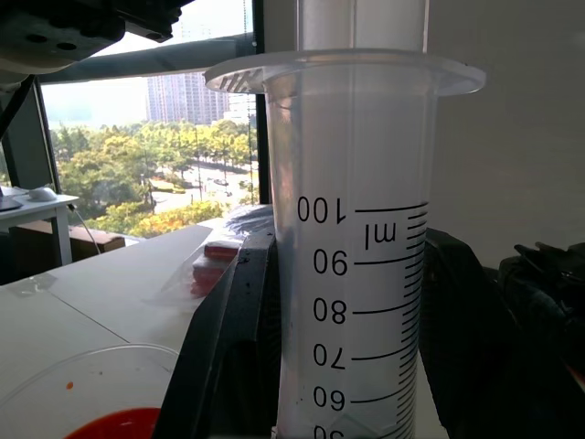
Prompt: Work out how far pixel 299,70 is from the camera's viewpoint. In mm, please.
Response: 65

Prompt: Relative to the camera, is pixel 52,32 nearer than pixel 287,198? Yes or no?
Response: no

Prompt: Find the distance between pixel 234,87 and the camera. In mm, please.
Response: 77

